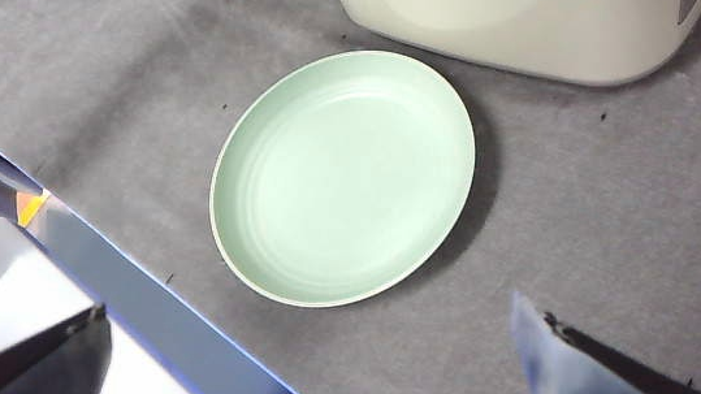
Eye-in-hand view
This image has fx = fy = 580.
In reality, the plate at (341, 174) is 20cm wide.
